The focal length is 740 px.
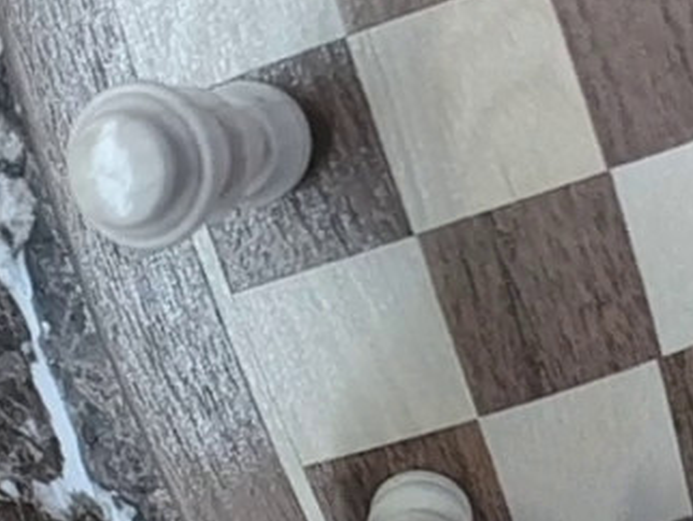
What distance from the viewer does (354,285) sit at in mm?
110

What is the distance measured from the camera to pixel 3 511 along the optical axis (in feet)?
0.524

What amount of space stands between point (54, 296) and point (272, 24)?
77 millimetres

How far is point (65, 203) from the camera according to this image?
0.115m

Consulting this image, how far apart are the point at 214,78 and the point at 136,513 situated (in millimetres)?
99

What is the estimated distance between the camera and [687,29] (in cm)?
9.5

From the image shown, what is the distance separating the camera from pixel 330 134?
4.17 inches

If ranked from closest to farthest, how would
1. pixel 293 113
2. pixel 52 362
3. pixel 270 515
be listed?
pixel 293 113 < pixel 270 515 < pixel 52 362

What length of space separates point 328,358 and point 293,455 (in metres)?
0.018

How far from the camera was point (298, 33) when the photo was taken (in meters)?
0.104

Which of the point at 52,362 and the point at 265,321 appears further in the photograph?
the point at 52,362

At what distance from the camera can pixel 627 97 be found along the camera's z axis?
0.099 metres

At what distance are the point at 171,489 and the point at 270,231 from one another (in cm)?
5.0

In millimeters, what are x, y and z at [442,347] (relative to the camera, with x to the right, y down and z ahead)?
(14, 13, 110)

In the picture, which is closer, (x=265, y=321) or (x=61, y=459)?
(x=265, y=321)

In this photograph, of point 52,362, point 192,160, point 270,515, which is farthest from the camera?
point 52,362

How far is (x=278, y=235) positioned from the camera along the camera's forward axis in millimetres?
110

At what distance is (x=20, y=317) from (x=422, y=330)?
0.293ft

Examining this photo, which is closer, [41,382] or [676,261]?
[676,261]

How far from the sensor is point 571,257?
10.5cm

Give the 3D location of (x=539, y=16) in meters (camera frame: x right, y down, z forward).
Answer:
(0.027, -0.035, 0.098)

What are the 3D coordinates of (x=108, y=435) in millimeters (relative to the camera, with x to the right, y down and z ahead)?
(-51, 38, 150)
